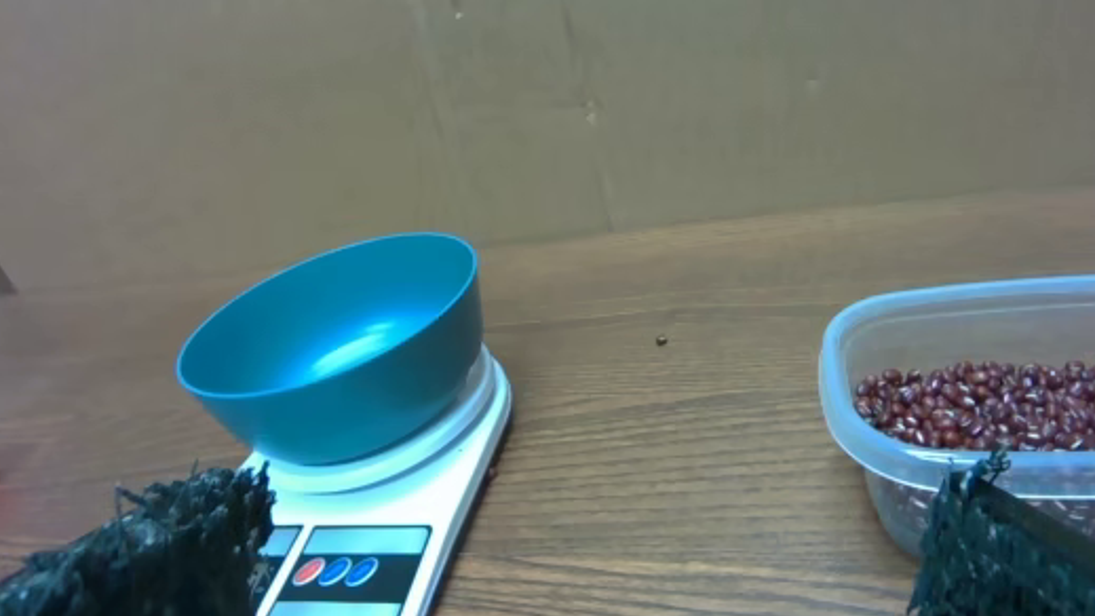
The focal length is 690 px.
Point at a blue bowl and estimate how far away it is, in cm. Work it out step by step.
Location: (370, 366)
Endpoints: (211, 411), (477, 297)
Size in the image = sqrt((477 - 211)**2 + (411 - 297)**2) = 289 px
Actual size ~ 13.7 cm
Distance from the camera = focal length * actual size / size in the image = 690 * 13.7 / 289 = 32.7 cm
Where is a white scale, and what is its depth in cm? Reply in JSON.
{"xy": [370, 513], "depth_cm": 34.2}
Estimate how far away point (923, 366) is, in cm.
32.7
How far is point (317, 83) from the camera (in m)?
0.66
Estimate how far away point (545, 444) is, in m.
0.40
